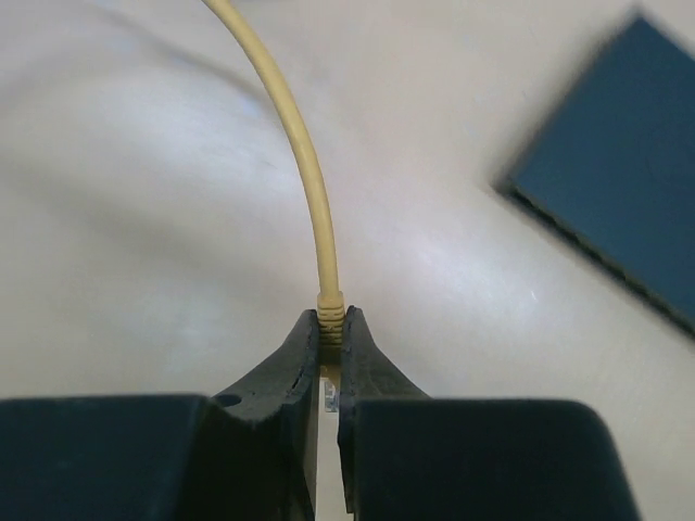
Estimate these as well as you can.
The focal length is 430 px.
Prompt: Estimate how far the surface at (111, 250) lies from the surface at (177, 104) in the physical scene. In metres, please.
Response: They're about 0.077 m apart.

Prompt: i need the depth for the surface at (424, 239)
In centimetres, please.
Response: Roughly 21.3 cm from the viewpoint.

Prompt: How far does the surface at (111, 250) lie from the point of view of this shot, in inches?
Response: 8.1 in or so.

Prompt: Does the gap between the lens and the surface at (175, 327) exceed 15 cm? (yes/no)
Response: Yes

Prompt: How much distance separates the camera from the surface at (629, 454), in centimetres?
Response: The depth is 22.2 cm.

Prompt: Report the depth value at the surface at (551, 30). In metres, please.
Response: It's roughly 0.211 m from the lens.

